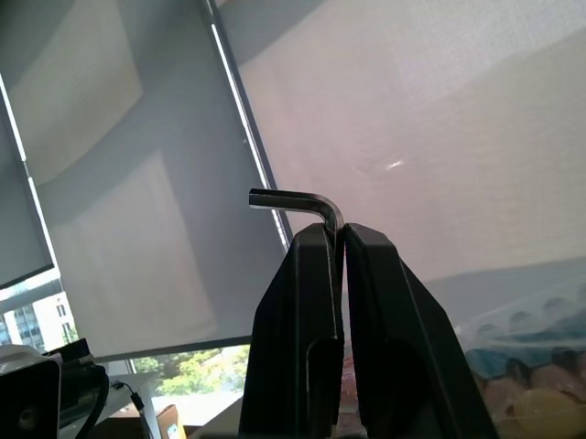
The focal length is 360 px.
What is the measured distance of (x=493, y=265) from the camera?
0.62 metres

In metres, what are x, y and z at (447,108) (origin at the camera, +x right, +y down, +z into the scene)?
(0.273, -0.194, 0.626)

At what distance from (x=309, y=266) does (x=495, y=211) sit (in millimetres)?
644

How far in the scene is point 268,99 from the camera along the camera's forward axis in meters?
0.78

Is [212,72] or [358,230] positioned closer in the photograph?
[358,230]

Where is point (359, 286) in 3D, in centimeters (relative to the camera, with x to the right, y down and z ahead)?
(1.4, 1.4, 7.5)

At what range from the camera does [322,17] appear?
0.69 meters

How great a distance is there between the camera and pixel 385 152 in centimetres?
68.4

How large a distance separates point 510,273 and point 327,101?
0.45 metres

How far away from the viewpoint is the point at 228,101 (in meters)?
0.82

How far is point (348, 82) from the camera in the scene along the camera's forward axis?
689mm

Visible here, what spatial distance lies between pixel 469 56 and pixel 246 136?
456 millimetres

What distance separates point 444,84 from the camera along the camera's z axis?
2.034 feet

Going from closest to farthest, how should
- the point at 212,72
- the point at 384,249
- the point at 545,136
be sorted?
1. the point at 384,249
2. the point at 545,136
3. the point at 212,72

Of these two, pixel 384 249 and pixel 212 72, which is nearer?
pixel 384 249

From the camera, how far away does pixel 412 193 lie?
2.204 ft

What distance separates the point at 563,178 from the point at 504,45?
0.750ft

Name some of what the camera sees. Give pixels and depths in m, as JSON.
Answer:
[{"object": "loose hex key", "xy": [298, 200], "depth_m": 0.110}]
